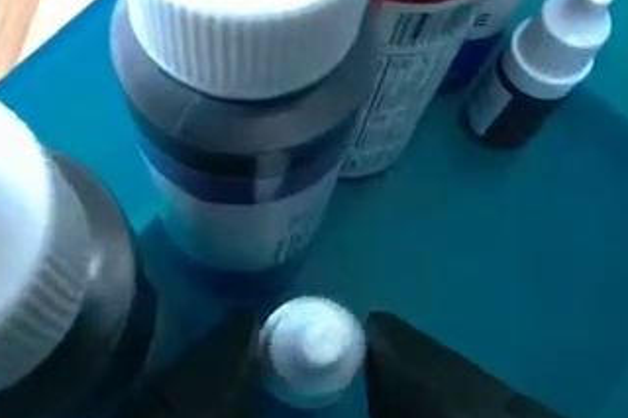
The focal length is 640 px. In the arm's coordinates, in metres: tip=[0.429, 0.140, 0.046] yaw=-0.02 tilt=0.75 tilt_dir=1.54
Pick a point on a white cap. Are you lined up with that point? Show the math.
White cap: at (313, 332)
Going straight down, the gripper lands at: (322, 344)
Gap right in the image ≈ -0.002 m
Gap up in the image ≈ -0.001 m
Image right, in the arm's axes = (cos(yaw), sin(yaw)) = (cos(-0.02), sin(-0.02)) = (1.000, -0.020)
Image up, in the arm's axes = (-sin(yaw), cos(yaw)) = (0.020, 1.000)
Move = gap right × image right + gap up × image up = -0.002 × (1.000, -0.020) + (-0.001) × (0.020, 1.000) = (-0.002, -0.001) m
Goal = tip + move = (0.429, 0.140) + (-0.002, -0.001) = (0.427, 0.139) m
Distance to move = √((-0.002)² + (-0.001)²) = 0.002 m
Lined up (within 0.02 m)? 0.002 < 0.02, so yes
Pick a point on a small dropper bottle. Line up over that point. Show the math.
Small dropper bottle: at (544, 63)
Going straight down, the gripper lands at: (322, 344)
Gap right in the image ≈ 0.045 m
Gap up in the image ≈ 0.053 m
Image right, in the arm's axes = (cos(yaw), sin(yaw)) = (cos(-0.02), sin(-0.02)) = (1.000, -0.020)
Image up, in the arm's axes = (-sin(yaw), cos(yaw)) = (0.020, 1.000)
Move = gap right × image right + gap up × image up = 0.045 × (1.000, -0.020) + 0.053 × (0.020, 1.000) = (0.046, 0.052) m
Goal = tip + move = (0.429, 0.140) + (0.046, 0.052) = (0.475, 0.192) m
Distance to move = √(0.046² + 0.052²) = 0.069 m
Lined up before the move (within 0.02 m)? 0.069 ≥ 0.02, so no
